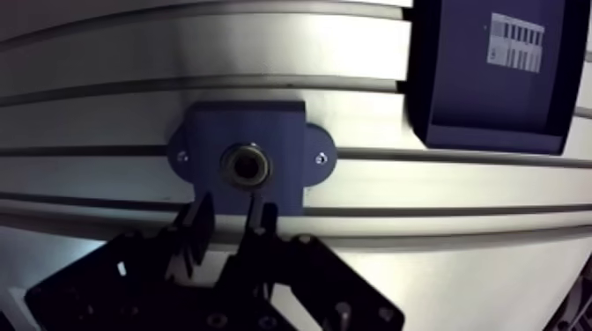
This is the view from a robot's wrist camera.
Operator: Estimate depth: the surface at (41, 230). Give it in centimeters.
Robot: roughly 26.4 centimeters
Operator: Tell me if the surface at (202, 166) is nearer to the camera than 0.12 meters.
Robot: no
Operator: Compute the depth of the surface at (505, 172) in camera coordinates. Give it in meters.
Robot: roughly 0.240 meters
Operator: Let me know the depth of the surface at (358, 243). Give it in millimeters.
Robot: roughly 268 millimeters
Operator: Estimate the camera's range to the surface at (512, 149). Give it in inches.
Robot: roughly 7.8 inches
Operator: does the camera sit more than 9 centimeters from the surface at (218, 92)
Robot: yes
